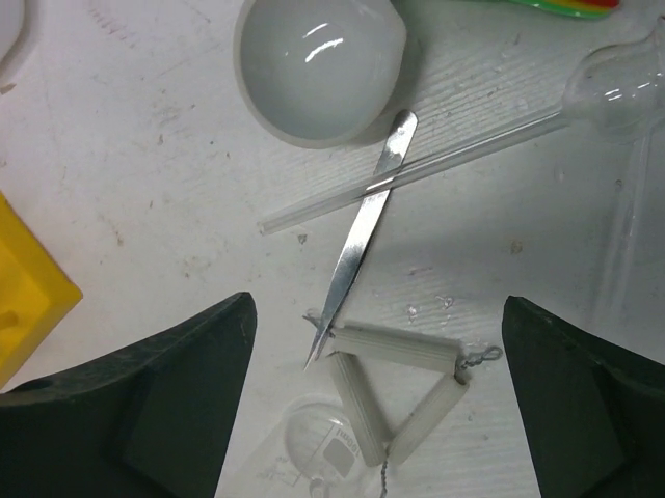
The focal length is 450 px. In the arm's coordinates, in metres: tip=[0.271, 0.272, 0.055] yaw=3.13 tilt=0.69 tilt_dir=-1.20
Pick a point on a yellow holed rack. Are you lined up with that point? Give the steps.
Yellow holed rack: at (16, 295)
Where the gripper would land, going straight down: (413, 265)
Gap right in the image ≈ -0.228 m
Gap up in the image ≈ -0.033 m
Image right, in the arm's axes = (cos(yaw), sin(yaw)) = (cos(3.13), sin(3.13)) = (-1.000, 0.012)
Image up, in the arm's axes = (-sin(yaw), cos(yaw)) = (-0.012, -1.000)
Move = gap right * image right + gap up * image up = -0.228 * (-1.000, 0.012) + (-0.033) * (-0.012, -1.000) = (0.228, 0.030) m
Target = tip + move = (0.271, 0.272) + (0.228, 0.030) = (0.499, 0.302) m
Length of the move = sqrt(0.228^2 + 0.030^2) = 0.230 m
Lined up (within 0.02 m)? 0.230 >= 0.02, so no
